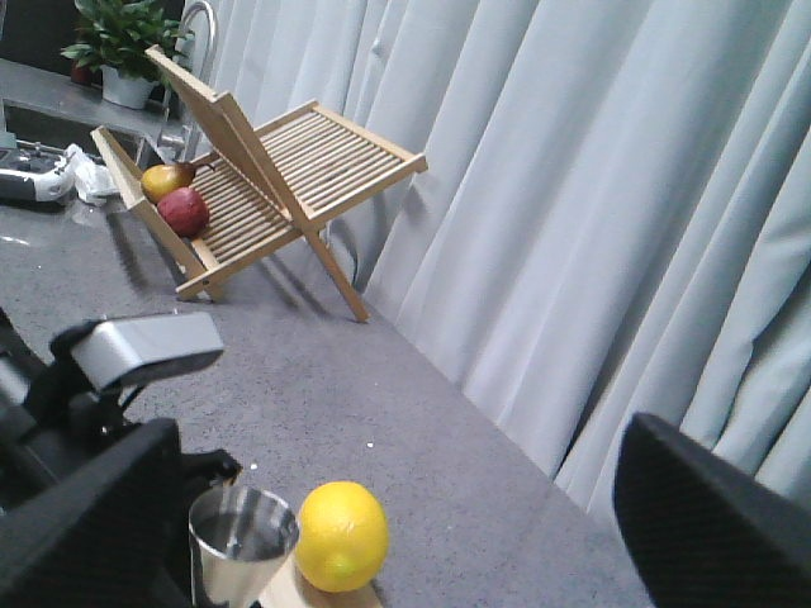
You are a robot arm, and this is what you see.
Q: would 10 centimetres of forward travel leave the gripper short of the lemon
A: yep
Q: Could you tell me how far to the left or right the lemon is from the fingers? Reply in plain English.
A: Roughly 4.0 centimetres to the left for the lemon.
